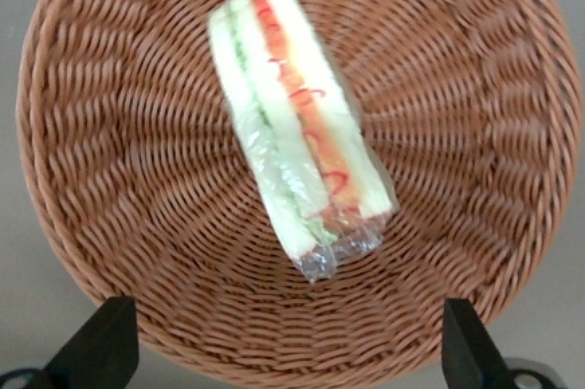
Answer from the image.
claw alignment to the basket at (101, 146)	Left by 12 cm, then up by 2 cm
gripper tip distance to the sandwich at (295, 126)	8 cm
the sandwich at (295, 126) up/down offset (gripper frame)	Up by 5 cm
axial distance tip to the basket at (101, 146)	15 cm
